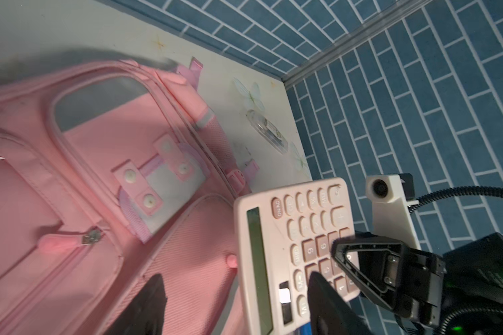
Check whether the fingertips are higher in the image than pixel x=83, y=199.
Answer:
no
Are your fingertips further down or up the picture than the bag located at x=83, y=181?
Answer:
down
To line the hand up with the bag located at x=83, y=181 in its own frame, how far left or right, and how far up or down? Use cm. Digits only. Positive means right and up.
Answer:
-14.5, -3.4
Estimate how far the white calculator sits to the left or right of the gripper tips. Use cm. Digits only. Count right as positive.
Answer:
5.5
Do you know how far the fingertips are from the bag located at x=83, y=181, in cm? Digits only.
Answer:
19.5
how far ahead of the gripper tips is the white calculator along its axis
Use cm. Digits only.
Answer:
9.8
